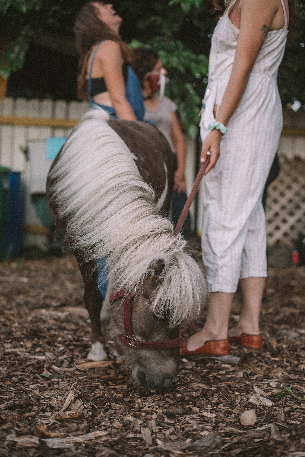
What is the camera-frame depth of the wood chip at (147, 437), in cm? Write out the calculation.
Edge pixels: (144, 427), (148, 446)
Real size across the view ≈ 7.0 cm
Size in the image = √((148 − 144)² + (446 − 427)²) = 19 px
Focal length ≈ 380 px
Distance = focal length × real size / size in the image = 380 × 7.0 / 19 = 140.0 cm
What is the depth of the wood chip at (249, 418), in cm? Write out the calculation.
Edge pixels: (239, 417), (256, 417)
Real size across the view ≈ 7.1 cm
Size in the image = 256 − 239 = 17 px
Distance = focal length × real size / size in the image = 380 × 7.1 / 17 = 158.7 cm
